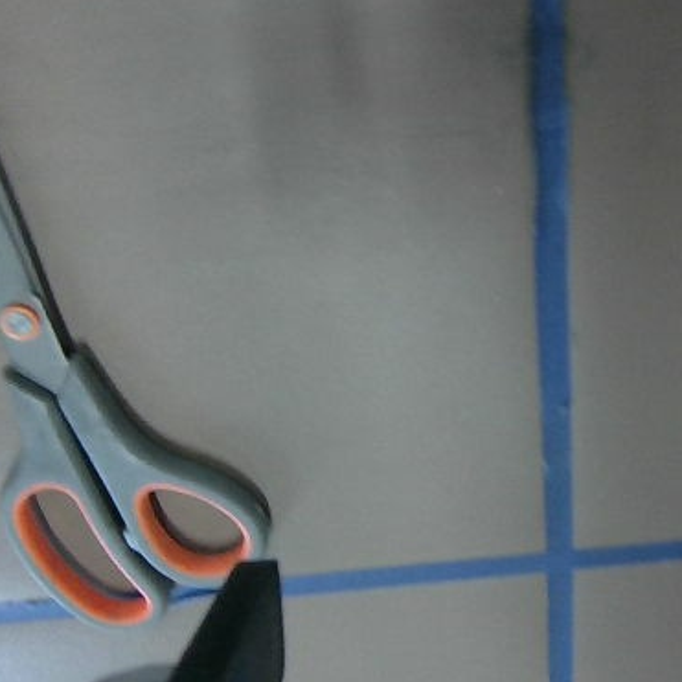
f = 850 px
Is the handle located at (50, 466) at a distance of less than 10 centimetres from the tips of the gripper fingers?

No

